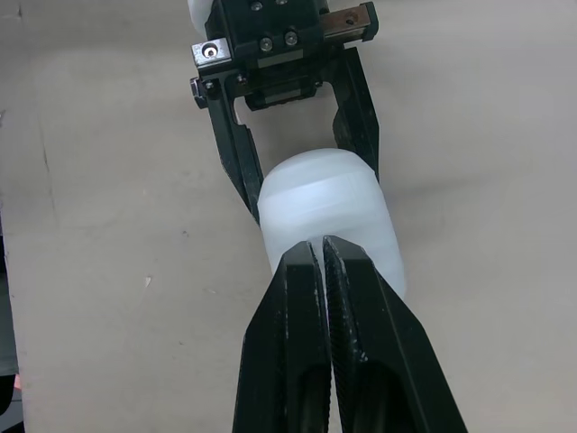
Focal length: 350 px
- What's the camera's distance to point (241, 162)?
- ~15.4 centimeters
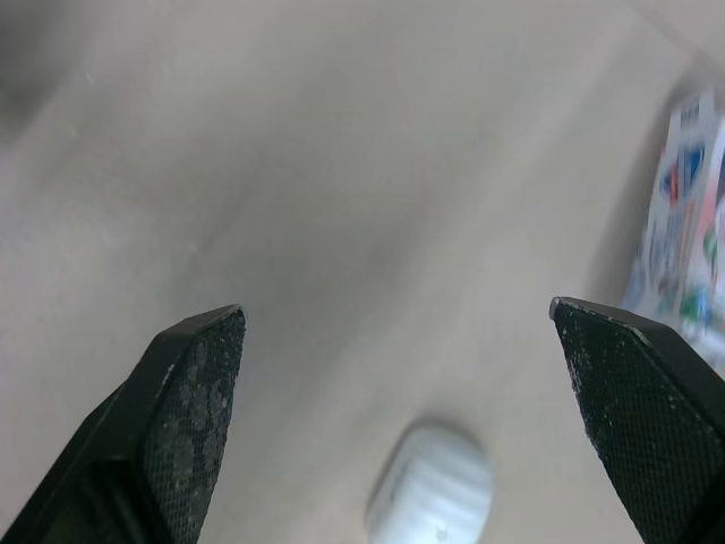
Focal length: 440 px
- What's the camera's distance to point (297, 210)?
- ~20.5 centimeters
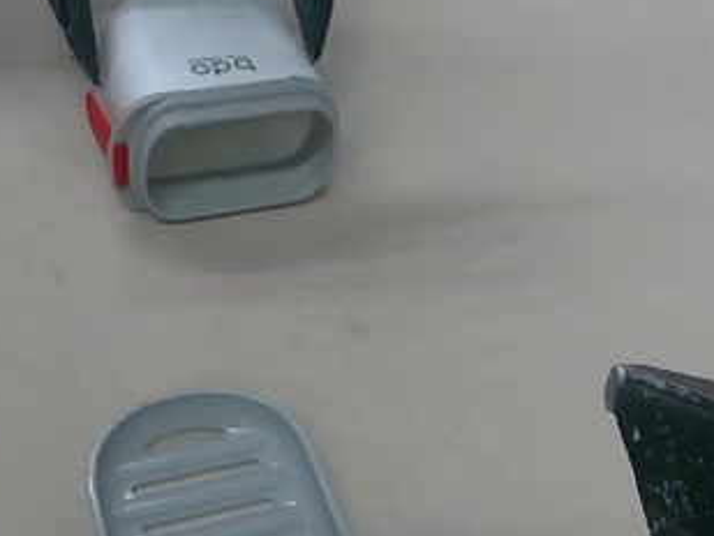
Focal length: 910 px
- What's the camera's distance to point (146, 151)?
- ~26.1 centimeters
